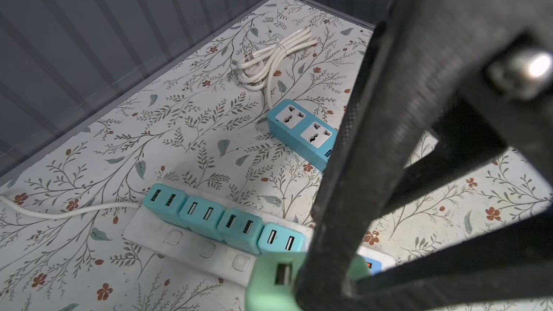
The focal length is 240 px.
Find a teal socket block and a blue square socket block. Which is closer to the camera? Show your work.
Teal socket block: pixel (201, 213), depth ≈ 23.9 cm
Blue square socket block: pixel (296, 126), depth ≈ 35.1 cm
Depths: 23.9 < 35.1
Closer: teal socket block
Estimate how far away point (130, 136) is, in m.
0.382
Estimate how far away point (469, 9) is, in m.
0.034
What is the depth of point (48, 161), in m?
0.360
